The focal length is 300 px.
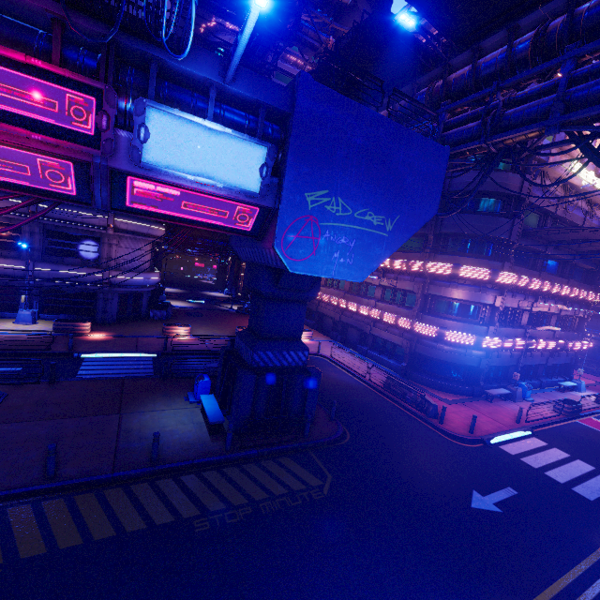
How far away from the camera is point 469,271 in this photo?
20891 mm

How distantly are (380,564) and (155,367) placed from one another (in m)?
15.9

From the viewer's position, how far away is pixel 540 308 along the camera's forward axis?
82.1 ft

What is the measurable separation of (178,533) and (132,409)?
7.01 m

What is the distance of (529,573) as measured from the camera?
8.86m

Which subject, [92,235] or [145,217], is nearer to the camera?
[145,217]

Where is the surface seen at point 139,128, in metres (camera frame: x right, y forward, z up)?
(-4.04, 7.54, 4.30)

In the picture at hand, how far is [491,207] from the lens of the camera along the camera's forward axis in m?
21.5

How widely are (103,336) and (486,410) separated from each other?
2795 centimetres

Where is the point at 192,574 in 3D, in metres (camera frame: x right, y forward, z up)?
(-2.64, 7.37, -6.73)

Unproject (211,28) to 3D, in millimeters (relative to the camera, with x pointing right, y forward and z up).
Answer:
(-11526, 39031, 35311)

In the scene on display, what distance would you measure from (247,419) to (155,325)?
19476mm

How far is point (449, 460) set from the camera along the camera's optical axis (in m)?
14.0

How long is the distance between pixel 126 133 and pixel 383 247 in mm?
9202

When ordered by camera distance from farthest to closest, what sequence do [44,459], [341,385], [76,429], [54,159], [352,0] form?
[352,0] → [341,385] → [76,429] → [44,459] → [54,159]

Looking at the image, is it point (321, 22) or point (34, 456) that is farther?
point (321, 22)

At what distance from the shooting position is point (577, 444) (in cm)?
1775

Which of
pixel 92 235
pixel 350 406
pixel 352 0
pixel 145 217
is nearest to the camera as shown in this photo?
pixel 145 217

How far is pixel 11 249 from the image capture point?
22781mm

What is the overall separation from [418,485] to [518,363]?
18.6 m

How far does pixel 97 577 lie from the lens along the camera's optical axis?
22.9 feet

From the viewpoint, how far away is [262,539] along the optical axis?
857 cm

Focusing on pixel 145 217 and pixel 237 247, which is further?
pixel 237 247
